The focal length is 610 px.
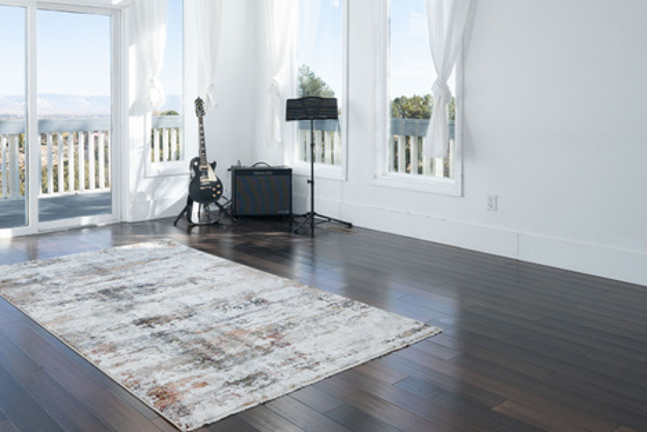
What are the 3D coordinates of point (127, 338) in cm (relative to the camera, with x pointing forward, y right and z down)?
(284, -92, 57)

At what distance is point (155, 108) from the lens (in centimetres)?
542

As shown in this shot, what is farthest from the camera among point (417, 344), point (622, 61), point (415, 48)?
point (415, 48)

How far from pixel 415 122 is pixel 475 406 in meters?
3.07

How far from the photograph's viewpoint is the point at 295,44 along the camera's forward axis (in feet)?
19.4

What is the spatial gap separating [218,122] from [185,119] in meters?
0.38

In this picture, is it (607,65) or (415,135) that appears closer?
(607,65)

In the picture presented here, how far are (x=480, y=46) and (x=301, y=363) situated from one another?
2989mm

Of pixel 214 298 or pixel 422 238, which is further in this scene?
pixel 422 238

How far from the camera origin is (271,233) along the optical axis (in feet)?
17.1

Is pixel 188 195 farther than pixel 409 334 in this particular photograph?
Yes

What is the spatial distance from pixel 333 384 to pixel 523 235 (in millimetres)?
2541

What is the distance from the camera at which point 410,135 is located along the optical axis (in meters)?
5.29

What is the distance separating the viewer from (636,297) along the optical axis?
13.3ft

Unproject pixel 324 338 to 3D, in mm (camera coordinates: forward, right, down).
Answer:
(3028, -30, 547)

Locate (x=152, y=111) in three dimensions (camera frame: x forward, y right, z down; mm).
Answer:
(5448, -1591, -966)

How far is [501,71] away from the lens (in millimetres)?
4673

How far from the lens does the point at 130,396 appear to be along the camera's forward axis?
2.35 meters

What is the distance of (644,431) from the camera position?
98.1 inches

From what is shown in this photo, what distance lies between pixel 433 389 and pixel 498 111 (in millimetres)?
2660

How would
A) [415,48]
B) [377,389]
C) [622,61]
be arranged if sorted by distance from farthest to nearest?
1. [415,48]
2. [622,61]
3. [377,389]

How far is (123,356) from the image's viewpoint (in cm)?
266

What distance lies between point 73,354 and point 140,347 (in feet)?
0.97
